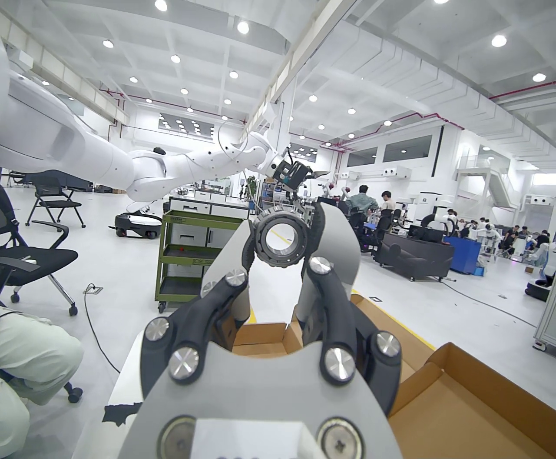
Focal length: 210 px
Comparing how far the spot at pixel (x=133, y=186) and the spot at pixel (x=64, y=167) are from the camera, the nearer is the spot at pixel (x=64, y=167).
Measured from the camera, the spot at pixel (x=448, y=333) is six feet away.
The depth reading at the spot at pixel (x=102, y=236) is nine feet.
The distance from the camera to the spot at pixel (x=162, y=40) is thirteen feet.
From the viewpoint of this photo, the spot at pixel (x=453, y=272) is twelve feet away.
